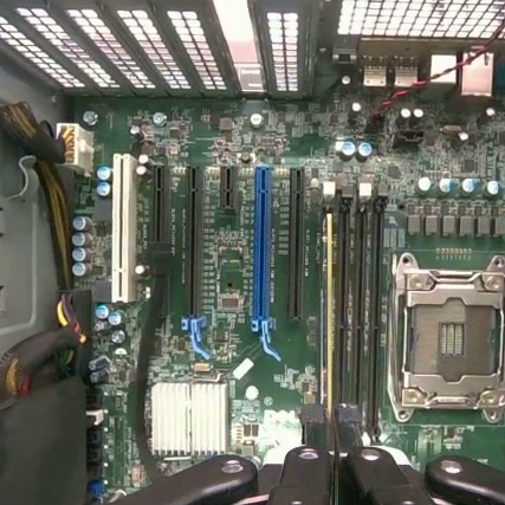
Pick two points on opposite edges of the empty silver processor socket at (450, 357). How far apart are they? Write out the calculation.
Real size ≈ 8.4 cm
Edge pixels: (449, 408), (452, 270)
Size in pixels = √((452 - 449)² + (408 - 270)²) = 138 px
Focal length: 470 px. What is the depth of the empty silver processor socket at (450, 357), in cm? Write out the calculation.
Distance = focal length · real size / size in pixels = 470 · 8.4 / 138 = 28.6 cm
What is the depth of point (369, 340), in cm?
28.2
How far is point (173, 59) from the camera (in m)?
0.229
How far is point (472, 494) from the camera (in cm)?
9.4
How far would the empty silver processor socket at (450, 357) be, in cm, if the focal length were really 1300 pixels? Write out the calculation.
Distance = focal length · real size / size in pixels = 1300 · 8.4 / 138 = 79.1 cm
